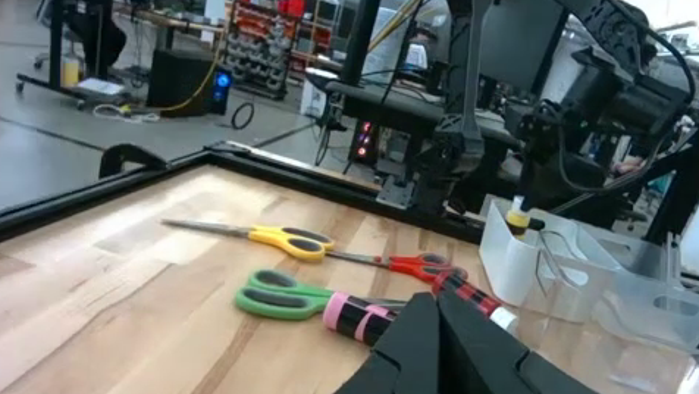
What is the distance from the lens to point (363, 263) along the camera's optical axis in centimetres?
56.2

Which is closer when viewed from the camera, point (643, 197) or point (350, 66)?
point (643, 197)

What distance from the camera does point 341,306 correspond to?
408 mm

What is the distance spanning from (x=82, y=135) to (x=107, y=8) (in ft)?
3.74

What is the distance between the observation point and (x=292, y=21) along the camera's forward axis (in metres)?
4.57

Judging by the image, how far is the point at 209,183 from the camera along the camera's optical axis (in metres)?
0.70

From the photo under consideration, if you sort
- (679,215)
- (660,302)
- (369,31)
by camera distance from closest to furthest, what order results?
(660,302)
(679,215)
(369,31)

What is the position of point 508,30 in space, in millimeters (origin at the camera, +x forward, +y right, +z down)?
(999, 337, -351)

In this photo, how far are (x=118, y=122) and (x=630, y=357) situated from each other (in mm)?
3950

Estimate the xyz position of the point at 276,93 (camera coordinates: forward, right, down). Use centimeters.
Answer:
(478.4, -69.2, -99.9)

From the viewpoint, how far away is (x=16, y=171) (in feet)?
8.62

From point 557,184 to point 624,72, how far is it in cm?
15.3

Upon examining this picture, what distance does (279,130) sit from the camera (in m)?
4.38

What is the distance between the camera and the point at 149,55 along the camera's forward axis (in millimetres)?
4353

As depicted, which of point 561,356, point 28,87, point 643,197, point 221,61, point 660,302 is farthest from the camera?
point 221,61

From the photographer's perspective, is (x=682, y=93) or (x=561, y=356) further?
(x=682, y=93)

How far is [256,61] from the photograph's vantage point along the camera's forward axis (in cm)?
470.7

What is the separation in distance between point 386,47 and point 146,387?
3.787ft

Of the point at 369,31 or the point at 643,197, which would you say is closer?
the point at 643,197

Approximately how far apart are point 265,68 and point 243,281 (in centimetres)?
450.2

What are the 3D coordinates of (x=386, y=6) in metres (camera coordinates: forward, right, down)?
(1.202, 0.095, -0.468)

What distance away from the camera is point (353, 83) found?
44.88 inches

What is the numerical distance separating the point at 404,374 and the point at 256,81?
492.0 cm
